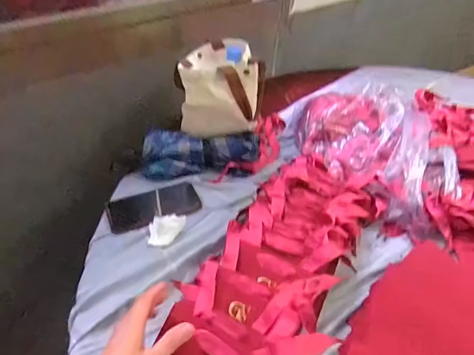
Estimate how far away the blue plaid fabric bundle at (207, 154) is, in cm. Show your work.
Edges: (142, 154), (257, 154)
Physical size ≈ 23.3 cm
Size in the image = 257 - 142 = 115 px
Focal length ≈ 370 px
Depth = focal length × physical size / size in the image = 370 × 23.3 / 115 = 75.0 cm
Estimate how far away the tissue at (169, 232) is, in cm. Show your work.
Edges: (148, 225), (184, 225)
Physical size ≈ 6.1 cm
Size in the image = 184 - 148 = 36 px
Depth = focal length × physical size / size in the image = 370 × 6.1 / 36 = 62.7 cm
